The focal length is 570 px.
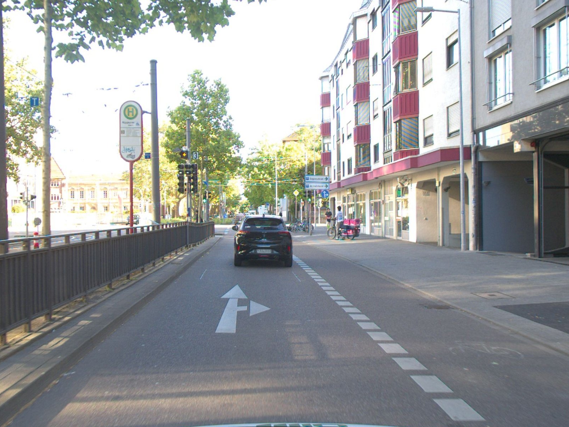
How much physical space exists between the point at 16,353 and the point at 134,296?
3.79m

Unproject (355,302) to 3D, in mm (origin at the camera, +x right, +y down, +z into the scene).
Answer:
(1232, 1485, 10101)

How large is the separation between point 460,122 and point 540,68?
482 cm

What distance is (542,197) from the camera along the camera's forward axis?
18031 millimetres

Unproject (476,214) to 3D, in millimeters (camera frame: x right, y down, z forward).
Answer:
(7187, 47, 21634)

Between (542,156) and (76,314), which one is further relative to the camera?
(542,156)

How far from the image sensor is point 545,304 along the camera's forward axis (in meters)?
9.58

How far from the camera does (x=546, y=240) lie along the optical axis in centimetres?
1833

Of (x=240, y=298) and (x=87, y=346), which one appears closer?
(x=87, y=346)

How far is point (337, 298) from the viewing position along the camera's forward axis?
10539mm

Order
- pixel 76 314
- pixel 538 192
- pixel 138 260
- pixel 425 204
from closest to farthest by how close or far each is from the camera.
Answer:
pixel 76 314, pixel 138 260, pixel 538 192, pixel 425 204

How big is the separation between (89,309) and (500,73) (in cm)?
1705

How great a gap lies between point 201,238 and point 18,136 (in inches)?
603

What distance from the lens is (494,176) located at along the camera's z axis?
69.1 ft

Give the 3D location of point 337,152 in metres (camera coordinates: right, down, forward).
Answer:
(4.91, -5.32, 53.02)

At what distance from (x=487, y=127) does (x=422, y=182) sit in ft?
27.6

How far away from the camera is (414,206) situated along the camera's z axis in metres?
29.5

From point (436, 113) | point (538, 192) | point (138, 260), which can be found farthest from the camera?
point (436, 113)

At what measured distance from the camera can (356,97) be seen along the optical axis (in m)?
39.8

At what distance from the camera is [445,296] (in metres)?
11.0

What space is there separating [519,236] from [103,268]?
1715cm

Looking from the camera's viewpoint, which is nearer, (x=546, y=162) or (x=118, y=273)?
(x=118, y=273)

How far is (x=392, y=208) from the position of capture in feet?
112
